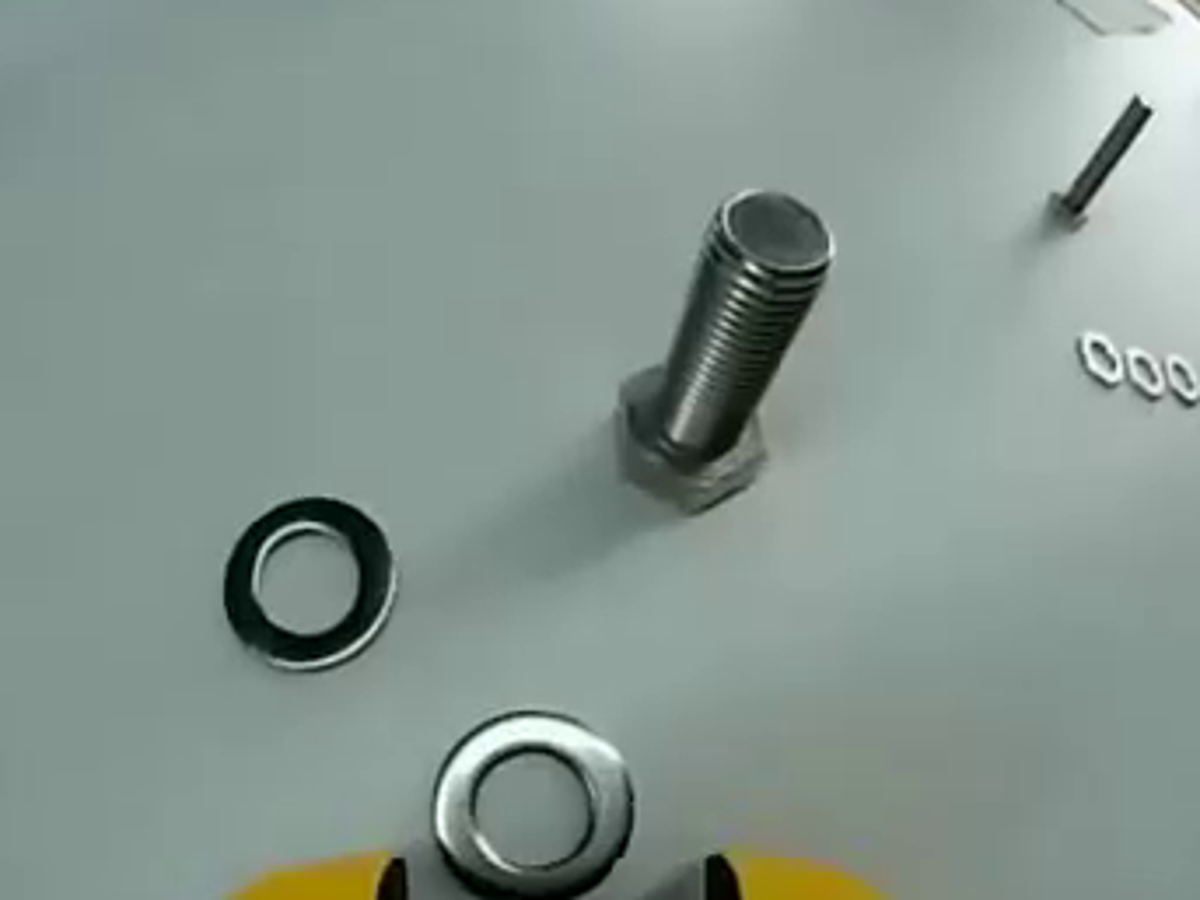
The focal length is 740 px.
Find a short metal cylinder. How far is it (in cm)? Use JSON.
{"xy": [767, 250], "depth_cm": 9.7}
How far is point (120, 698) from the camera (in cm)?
13.4
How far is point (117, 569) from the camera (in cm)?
14.4
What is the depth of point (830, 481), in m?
0.16
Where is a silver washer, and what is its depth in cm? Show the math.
Position in the image: (519, 733)
Opposite edges: (435, 808), (631, 808)
Size in the image = 631 − 435 = 196 px
Physical size ≈ 3.7 cm
Distance = focal length × physical size ÷ size in the image = 740 × 3.7 ÷ 196 = 14.0 cm
